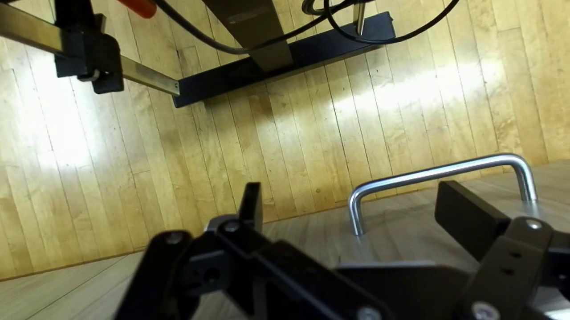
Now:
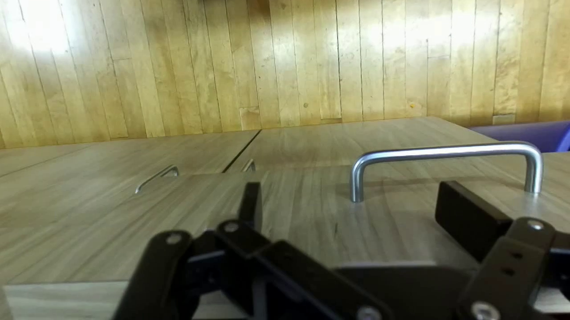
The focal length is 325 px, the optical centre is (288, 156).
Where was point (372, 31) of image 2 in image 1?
[369, 114]
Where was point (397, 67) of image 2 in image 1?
[400, 143]
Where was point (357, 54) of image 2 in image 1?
[359, 137]
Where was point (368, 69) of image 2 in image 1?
[372, 148]
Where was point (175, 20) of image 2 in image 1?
[187, 131]
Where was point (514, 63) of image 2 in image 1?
[511, 124]
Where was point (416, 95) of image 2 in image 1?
[423, 166]
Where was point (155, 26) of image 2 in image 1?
[169, 139]
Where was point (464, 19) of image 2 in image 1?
[452, 92]
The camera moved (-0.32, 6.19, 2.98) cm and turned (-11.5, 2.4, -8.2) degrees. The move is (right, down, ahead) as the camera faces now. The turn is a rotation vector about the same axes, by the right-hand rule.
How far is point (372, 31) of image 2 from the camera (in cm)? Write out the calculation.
Match in image 1: (369, 114)
Lens distortion: small
Without the rotation = (369, 114) rotated by (11.5, -2.4, 8.2) degrees = (368, 58)
Parallax in y = 58 − 31 = 27 px
Pixels from centre = 58 − 156 = -98 px
Depth = (focal length × move down − pixels from centre × move ahead) / parallax = (325 × 6.19 − (-98) × 2.98) / 27 = (2011.75 − (-292.04)) / 27 = 2303.79 / 27 = 85.3 cm
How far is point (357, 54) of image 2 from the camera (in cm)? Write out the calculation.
Match in image 1: (359, 137)
Lens distortion: small
Without the rotation = (359, 137) rotated by (11.5, -2.4, 8.2) degrees = (353, 80)
Parallax in y = 80 − 54 = 26 px
Pixels from centre = 80 − 156 = -76 px
Depth = (focal length × move down − pixels from centre × move ahead) / parallax = (325 × 6.19 − (-76) × 2.98) / 26 = (2011.75 − (-226.48)) / 26 = 2238.23 / 26 = 86.1 cm
